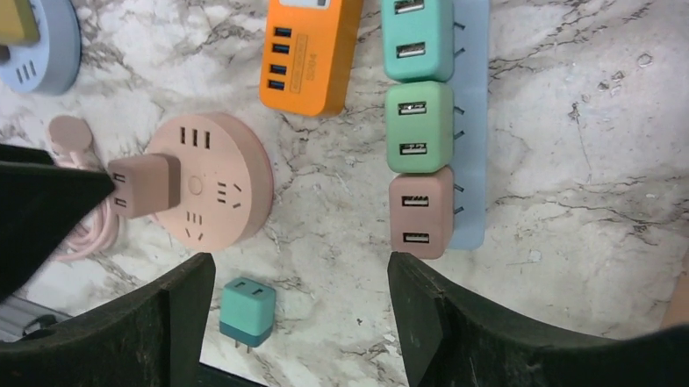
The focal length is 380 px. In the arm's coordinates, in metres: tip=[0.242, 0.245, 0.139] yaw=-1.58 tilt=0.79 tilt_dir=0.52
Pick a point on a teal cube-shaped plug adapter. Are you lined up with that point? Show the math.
Teal cube-shaped plug adapter: pixel (416, 19)
Going straight down, the gripper lands at: (392, 204)
Offset right in the image ≈ 0.028 m
Offset up in the image ≈ 0.095 m
Image right, in the arm's axes = (cos(yaw), sin(yaw)) = (cos(-1.58), sin(-1.58)) = (-0.009, -1.000)
Image up, in the arm's axes = (-sin(yaw), cos(yaw)) = (1.000, -0.009)
Move = offset right × image right + offset up × image up = 0.028 × (-0.009, -1.000) + 0.095 × (1.000, -0.009) = (0.095, -0.029) m
New position = tip + move = (0.242, 0.245) + (0.095, -0.029) = (0.337, 0.216) m
Length of the move = √(0.095² + (-0.029)²) = 0.099 m
Lined up (within 0.02 m)? 0.099 ≥ 0.02, so no
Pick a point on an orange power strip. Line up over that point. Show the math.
Orange power strip: pixel (312, 25)
Going straight down, the gripper lands at: (392, 204)
Offset right in the image ≈ -0.042 m
Offset up in the image ≈ 0.111 m
Image right, in the arm's axes = (cos(yaw), sin(yaw)) = (cos(-1.58), sin(-1.58)) = (-0.009, -1.000)
Image up, in the arm's axes = (-sin(yaw), cos(yaw)) = (1.000, -0.009)
Move = offset right × image right + offset up × image up = -0.042 × (-0.009, -1.000) + 0.111 × (1.000, -0.009) = (0.111, 0.041) m
New position = tip + move = (0.242, 0.245) + (0.111, 0.041) = (0.353, 0.286) m
Length of the move = √(0.111² + 0.041²) = 0.118 m
Lined up before moving (within 0.02 m)? 0.118 ≥ 0.02, so no
